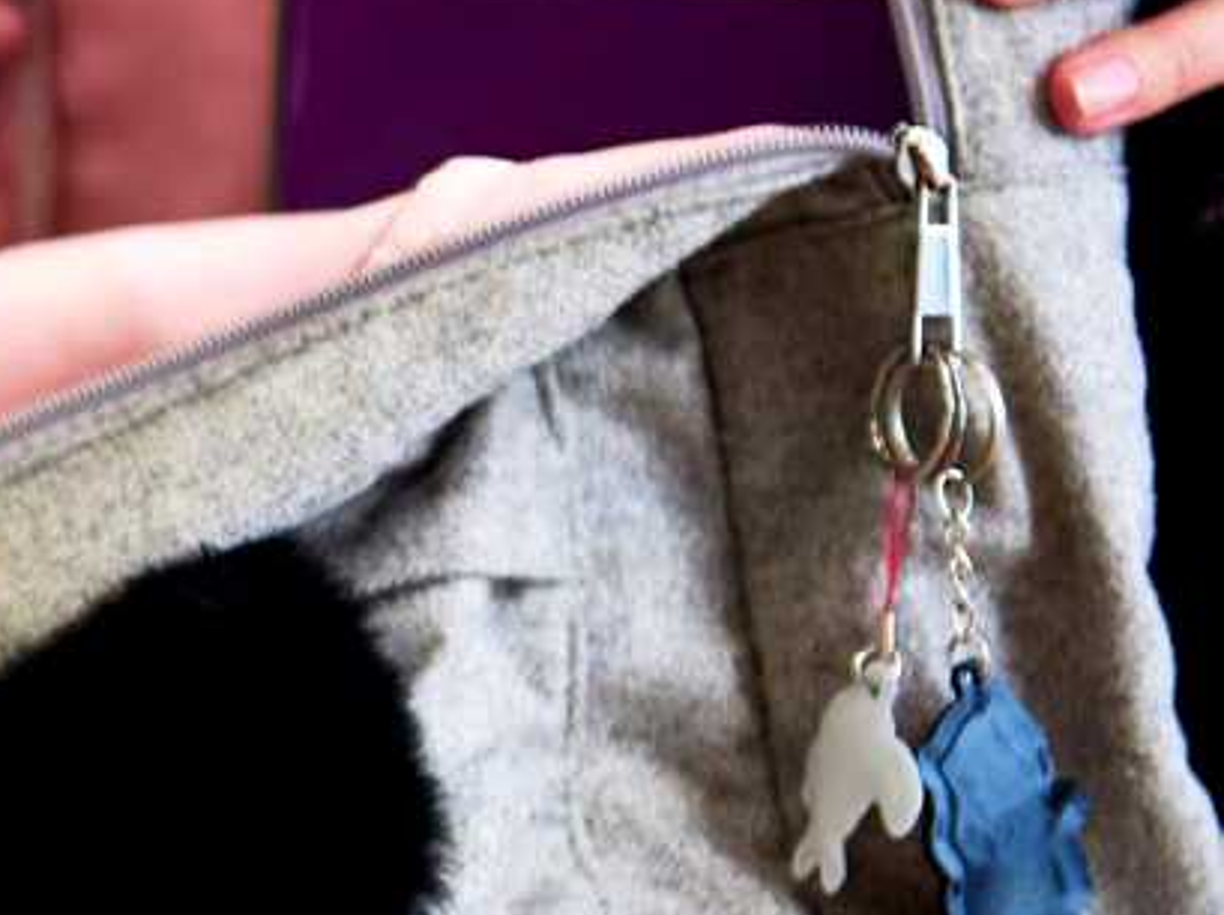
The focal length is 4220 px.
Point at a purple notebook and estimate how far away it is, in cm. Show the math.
Location: (561, 55)
Endpoints: (285, 67), (890, 31)
Apparent size = sqrt((890 - 285)**2 + (67 - 31)**2) = 606 px
Real size ~ 12.3 cm
Distance from the camera = focal length * real size / apparent size = 4220 * 12.3 / 606 = 85.7 cm
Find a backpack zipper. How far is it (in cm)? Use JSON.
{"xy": [175, 363], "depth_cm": 78.4}
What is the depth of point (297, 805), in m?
0.777
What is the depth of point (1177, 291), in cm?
81.9
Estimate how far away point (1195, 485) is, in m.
0.828
